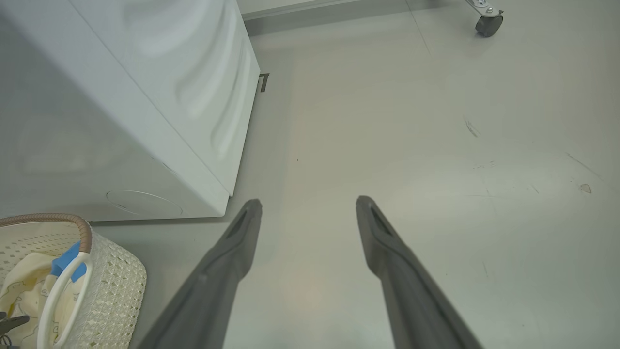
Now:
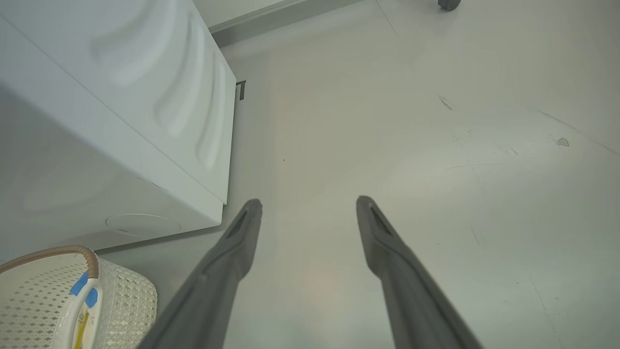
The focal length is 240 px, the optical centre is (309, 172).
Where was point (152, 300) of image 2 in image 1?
[140, 283]
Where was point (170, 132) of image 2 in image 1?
[189, 113]
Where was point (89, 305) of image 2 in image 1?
[73, 279]
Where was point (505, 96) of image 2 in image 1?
[532, 132]
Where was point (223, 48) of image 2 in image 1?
[252, 37]
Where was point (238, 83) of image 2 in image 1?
[261, 75]
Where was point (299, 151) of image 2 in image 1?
[314, 154]
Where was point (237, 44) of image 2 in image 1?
[265, 36]
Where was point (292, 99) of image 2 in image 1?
[313, 100]
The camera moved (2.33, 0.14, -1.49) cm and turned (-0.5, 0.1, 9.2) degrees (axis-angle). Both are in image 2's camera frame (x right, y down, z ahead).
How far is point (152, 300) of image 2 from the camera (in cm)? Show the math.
Match in image 1: (140, 283)
Lens distortion: small
Corrected for the turn = (140, 283) rotated by (0.5, -0.1, -9.2) degrees = (160, 306)
Shift in x = 160 − 152 = 8 px, too small to triangulate
Depth by eye ≈ 39.6 cm
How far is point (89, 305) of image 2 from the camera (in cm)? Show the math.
Match in image 1: (73, 279)
Lens distortion: too large to triangulate
Depth by eye ≈ 29.2 cm
